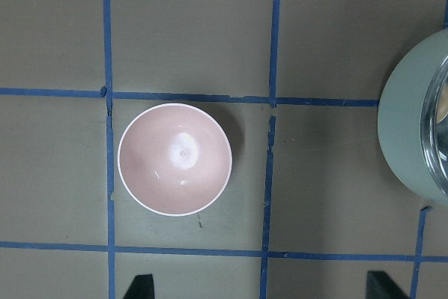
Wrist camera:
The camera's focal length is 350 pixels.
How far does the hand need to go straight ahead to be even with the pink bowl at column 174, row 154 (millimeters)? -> approximately 351 mm
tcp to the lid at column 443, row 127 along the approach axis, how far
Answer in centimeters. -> approximately 31.7 cm
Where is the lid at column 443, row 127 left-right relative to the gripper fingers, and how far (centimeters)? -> right by 27.1 cm
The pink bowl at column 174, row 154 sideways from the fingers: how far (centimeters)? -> left by 9.7 cm
